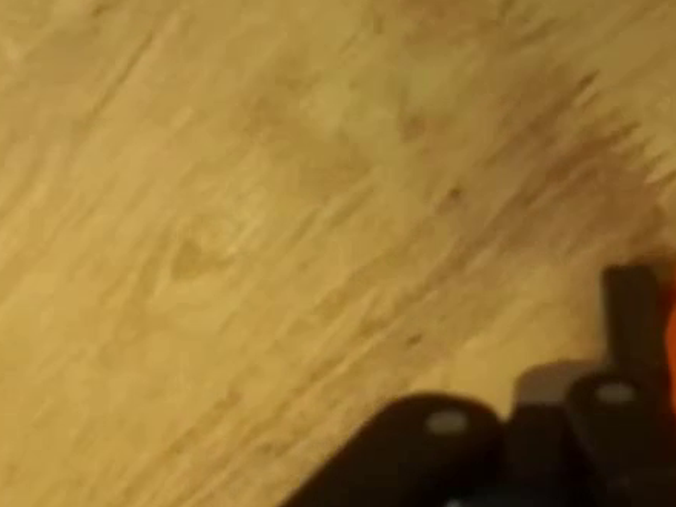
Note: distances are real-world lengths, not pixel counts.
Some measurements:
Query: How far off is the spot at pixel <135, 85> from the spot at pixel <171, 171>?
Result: Roughly 1.4 cm in a straight line.
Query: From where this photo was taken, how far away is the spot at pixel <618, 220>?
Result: 16.5 cm.
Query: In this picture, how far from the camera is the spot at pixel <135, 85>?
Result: Looks like 17.8 cm.
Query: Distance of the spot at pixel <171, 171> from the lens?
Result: Around 18.0 cm.
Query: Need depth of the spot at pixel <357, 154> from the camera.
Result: Depth: 17.2 cm.
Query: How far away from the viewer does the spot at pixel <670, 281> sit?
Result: That's 16.4 cm.
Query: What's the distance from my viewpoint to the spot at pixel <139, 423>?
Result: About 19.2 cm from the camera.
